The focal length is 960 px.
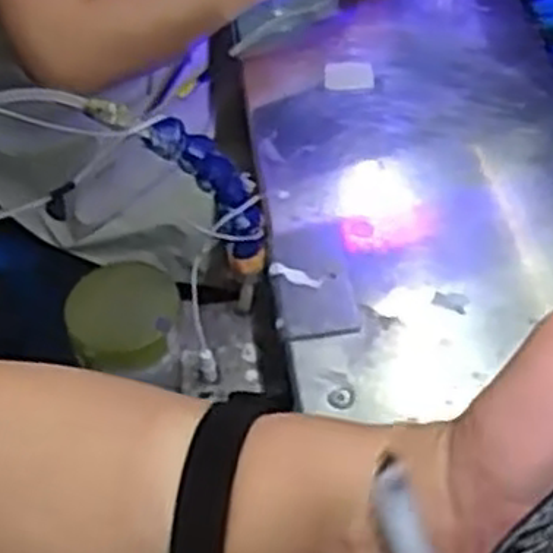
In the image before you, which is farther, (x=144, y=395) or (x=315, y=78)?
(x=315, y=78)

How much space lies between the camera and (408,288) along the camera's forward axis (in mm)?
628

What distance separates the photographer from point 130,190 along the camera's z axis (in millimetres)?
885

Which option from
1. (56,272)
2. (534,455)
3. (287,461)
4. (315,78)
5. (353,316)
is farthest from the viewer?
(56,272)

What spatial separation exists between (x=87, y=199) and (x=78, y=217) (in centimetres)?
2.0

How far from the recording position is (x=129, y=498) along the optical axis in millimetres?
364

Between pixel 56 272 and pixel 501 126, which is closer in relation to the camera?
pixel 501 126

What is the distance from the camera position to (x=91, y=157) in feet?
2.867

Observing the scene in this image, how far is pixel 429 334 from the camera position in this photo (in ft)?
1.970

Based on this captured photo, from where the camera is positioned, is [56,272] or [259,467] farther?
[56,272]

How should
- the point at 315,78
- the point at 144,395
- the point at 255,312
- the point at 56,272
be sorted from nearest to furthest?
the point at 144,395, the point at 255,312, the point at 315,78, the point at 56,272

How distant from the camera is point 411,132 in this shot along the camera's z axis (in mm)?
728

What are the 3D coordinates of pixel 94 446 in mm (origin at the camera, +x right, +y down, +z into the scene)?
(-70, 65, 373)

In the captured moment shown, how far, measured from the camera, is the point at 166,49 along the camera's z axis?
30.65 inches

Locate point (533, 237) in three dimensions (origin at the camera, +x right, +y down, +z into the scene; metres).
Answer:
(0.169, -0.026, 0.649)

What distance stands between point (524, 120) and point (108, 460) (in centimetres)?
47.4

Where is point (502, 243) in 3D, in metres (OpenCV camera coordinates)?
(0.150, -0.023, 0.653)

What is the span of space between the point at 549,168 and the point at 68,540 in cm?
45.5

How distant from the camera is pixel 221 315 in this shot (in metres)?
0.692

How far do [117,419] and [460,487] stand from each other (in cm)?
13.6

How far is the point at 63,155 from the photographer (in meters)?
0.890

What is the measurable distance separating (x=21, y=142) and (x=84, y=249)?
11.7 centimetres

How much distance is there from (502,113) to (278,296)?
0.245 meters
